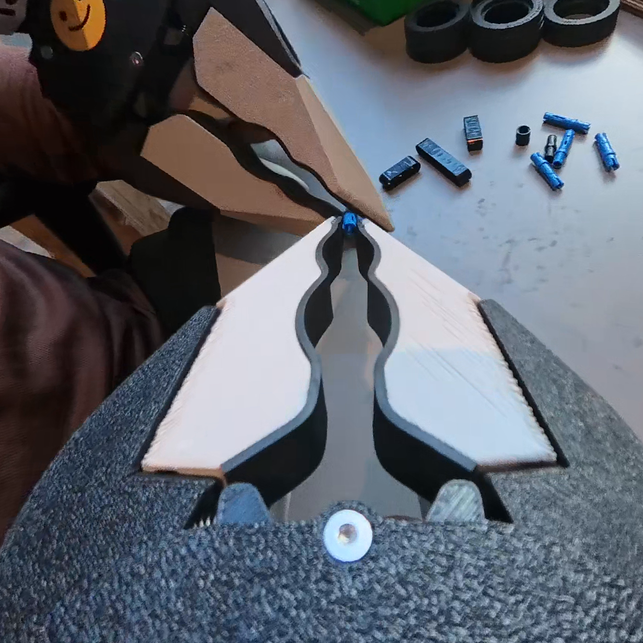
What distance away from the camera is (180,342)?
0.089 m

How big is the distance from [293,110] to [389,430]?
0.386ft

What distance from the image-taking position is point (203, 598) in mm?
52

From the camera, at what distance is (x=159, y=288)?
1.223 feet

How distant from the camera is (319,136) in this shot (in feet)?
0.468

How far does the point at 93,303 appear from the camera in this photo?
286 mm

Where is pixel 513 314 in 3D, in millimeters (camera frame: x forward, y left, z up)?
(174, -82, 4)

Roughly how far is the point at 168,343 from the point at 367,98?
24.3 centimetres

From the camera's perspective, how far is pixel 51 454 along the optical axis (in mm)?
220

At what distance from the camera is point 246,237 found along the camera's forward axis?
243 millimetres

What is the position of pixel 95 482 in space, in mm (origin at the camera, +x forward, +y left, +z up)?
(67, 32, -22)

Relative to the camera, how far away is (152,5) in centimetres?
14.2

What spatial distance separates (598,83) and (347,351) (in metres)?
0.205

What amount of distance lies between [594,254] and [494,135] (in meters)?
0.091

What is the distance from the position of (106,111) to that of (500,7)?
0.245 meters

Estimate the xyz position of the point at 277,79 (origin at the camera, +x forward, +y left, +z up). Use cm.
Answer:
(14.0, 1.5, 8.6)

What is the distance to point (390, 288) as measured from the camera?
0.329ft
